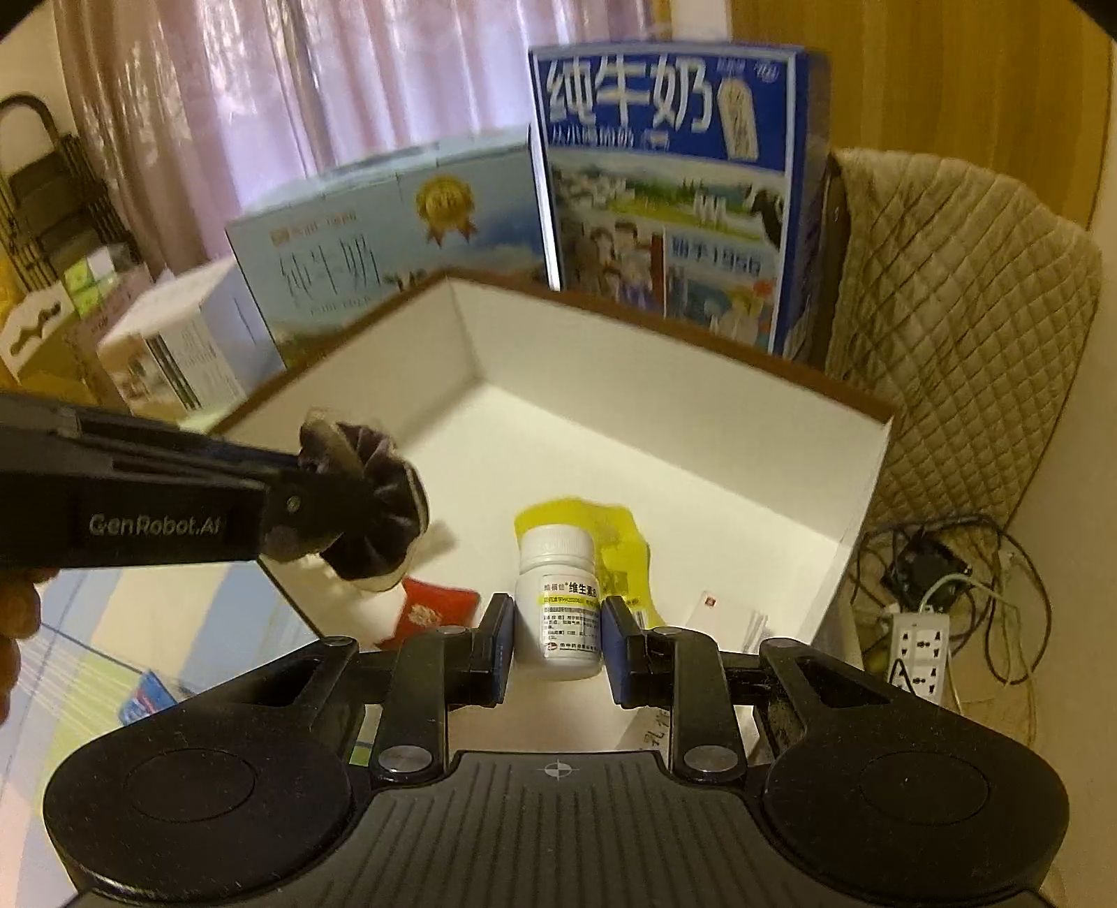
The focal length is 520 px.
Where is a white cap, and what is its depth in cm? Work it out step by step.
Pixel: (556, 540)
Endpoints: (520, 548), (594, 548)
Size in the image = 594 - 520 = 74 px
Real size ≈ 2.1 cm
Depth = focal length * real size / size in the image = 520 * 2.1 / 74 = 14.8 cm
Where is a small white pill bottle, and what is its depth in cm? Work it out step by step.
Pixel: (556, 587)
Endpoints: (516, 602), (598, 602)
Size in the image = 598 - 516 = 82 px
Real size ≈ 2.2 cm
Depth = focal length * real size / size in the image = 520 * 2.2 / 82 = 14.0 cm
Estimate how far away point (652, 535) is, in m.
0.33
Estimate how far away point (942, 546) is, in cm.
60.6
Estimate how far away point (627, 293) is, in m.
0.44
